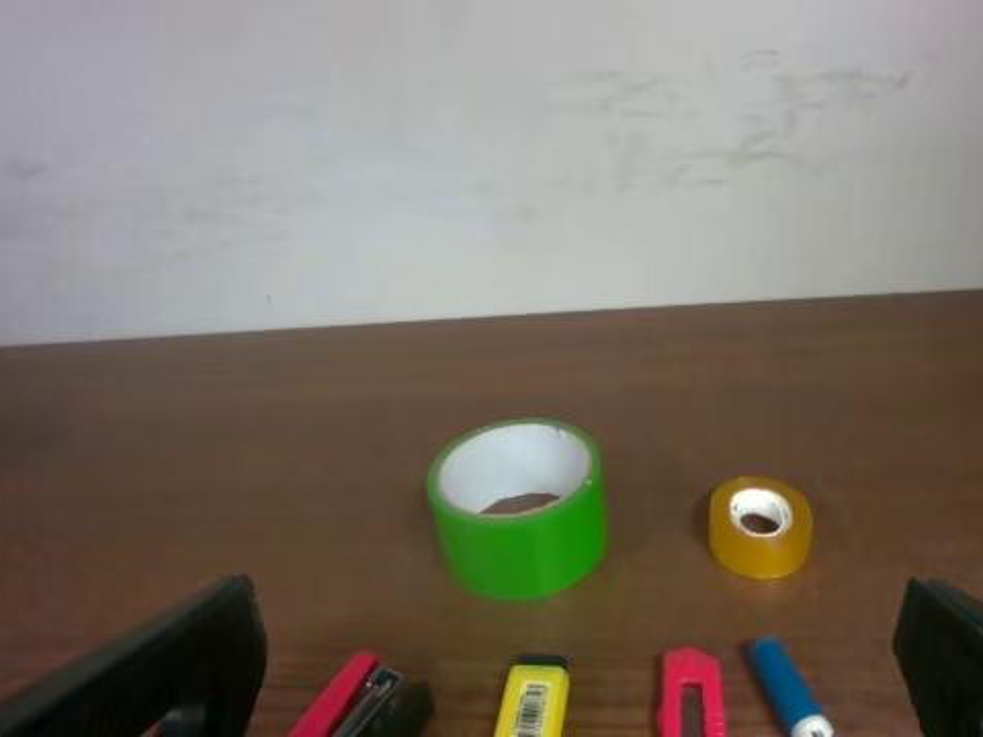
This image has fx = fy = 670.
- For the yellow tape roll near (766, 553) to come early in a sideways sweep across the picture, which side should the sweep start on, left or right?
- right
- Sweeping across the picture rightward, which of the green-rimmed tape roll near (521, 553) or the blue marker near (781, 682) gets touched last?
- the blue marker
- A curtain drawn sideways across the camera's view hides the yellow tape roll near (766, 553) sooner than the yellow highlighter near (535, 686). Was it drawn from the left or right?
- right
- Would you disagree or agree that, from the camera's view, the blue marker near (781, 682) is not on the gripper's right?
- disagree
